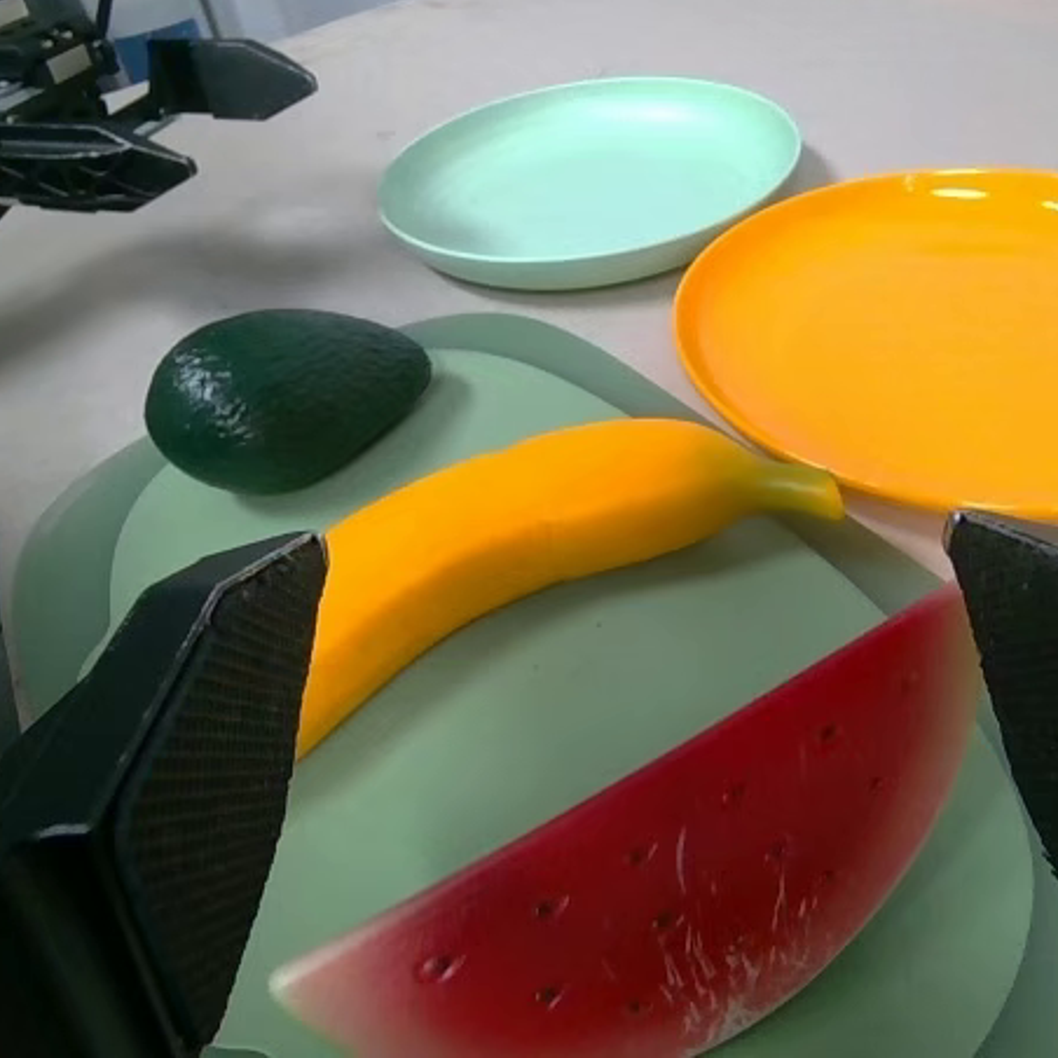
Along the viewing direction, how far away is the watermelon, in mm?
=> 140 mm
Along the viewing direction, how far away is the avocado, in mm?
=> 269 mm
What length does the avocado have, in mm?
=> 81 mm
